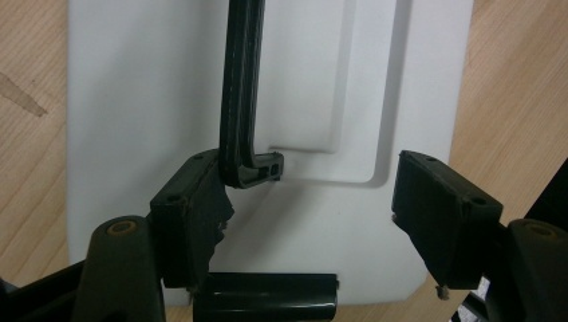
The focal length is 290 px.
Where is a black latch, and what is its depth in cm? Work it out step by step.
Position in the image: (268, 305)
Endpoints: (196, 297), (336, 297)
Size in the image = 336 − 196 = 140 px
Physical size ≈ 6.5 cm
Distance from the camera = focal length × physical size ÷ size in the image = 290 × 6.5 ÷ 140 = 13.5 cm
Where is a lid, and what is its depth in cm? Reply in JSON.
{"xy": [161, 99], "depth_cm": 12.4}
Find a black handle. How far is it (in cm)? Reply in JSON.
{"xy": [240, 94], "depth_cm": 7.4}
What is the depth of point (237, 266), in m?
0.136
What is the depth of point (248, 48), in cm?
7.2
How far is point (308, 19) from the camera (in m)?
0.129
